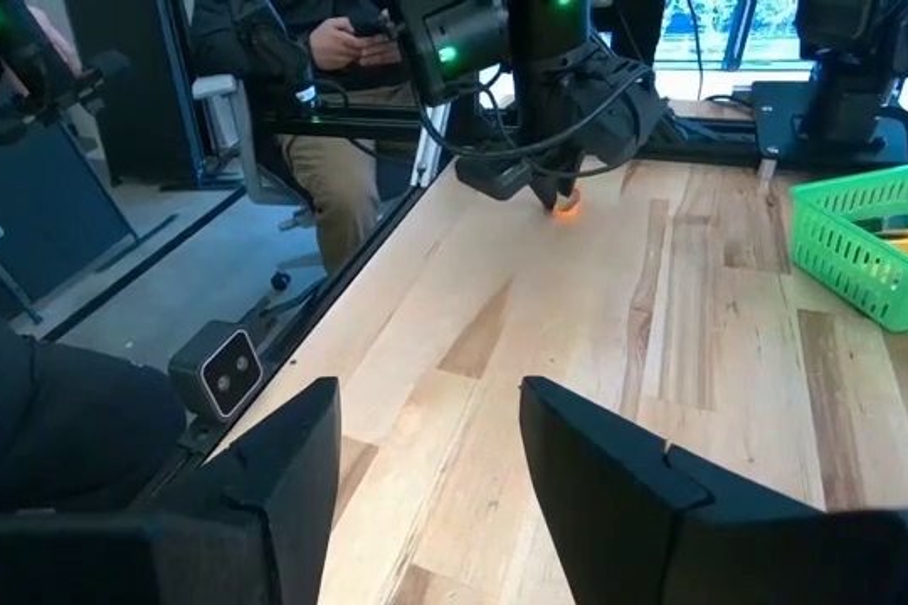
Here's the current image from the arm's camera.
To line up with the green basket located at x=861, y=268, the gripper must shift right.
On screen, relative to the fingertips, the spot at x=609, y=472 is lower.
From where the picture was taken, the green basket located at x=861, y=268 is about 34.6 centimetres away.
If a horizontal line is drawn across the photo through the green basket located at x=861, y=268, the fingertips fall below it.
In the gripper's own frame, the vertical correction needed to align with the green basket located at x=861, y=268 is 4.5 centimetres down.
